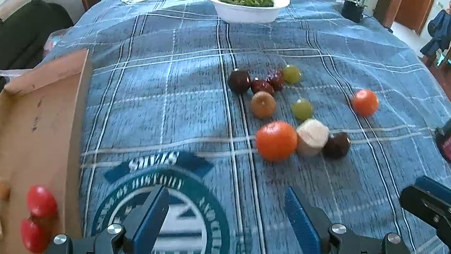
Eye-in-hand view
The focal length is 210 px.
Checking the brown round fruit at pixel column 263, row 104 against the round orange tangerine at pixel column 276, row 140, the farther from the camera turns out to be the brown round fruit.
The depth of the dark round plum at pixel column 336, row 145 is 17 cm.
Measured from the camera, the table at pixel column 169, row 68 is 25 cm away.
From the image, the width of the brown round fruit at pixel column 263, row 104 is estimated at 3 cm.
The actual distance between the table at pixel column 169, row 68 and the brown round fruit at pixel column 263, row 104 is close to 14 cm.
